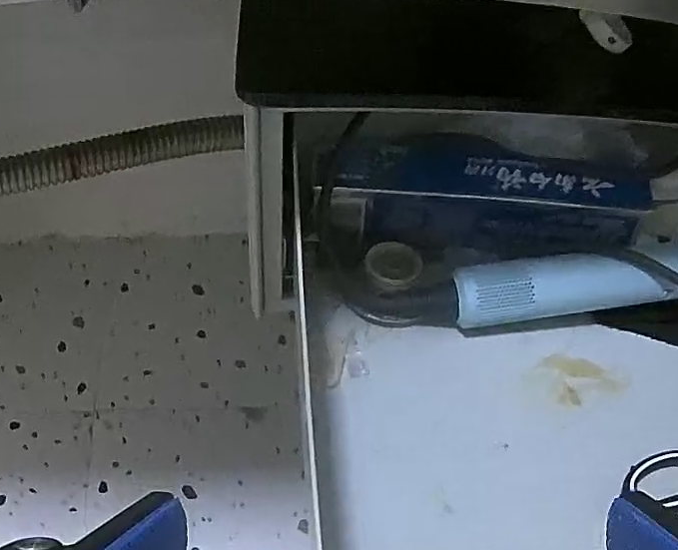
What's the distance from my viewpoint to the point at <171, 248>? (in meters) The camera is 1.053 m from the point at <171, 248>.
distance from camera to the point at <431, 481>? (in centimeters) About 39.1 cm.
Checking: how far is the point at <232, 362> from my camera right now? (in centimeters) 94.2 cm, roughly.
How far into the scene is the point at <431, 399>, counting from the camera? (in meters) 0.423 m, roughly.
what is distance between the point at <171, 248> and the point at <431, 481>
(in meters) roughly 0.739 m
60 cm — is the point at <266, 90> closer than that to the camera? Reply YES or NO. YES.
